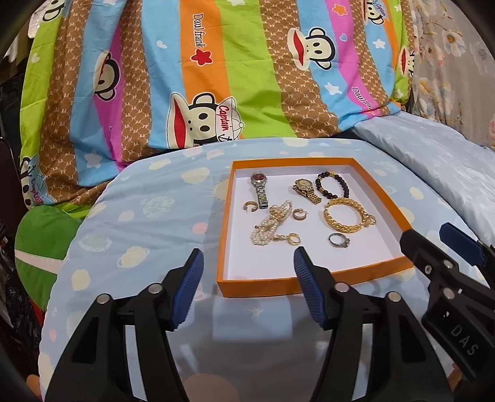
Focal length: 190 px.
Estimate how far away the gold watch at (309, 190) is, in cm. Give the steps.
Real size ≈ 4.5 cm
Opposite edges: (294, 181), (321, 198)
Size in pixels = √((321 - 294)² + (198 - 181)²) = 32 px
Distance from the camera = focal length · real size / size in pixels = 190 · 4.5 / 32 = 26.7 cm
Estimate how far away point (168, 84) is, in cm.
41.8
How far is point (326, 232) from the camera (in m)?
0.203
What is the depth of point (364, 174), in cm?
24.9
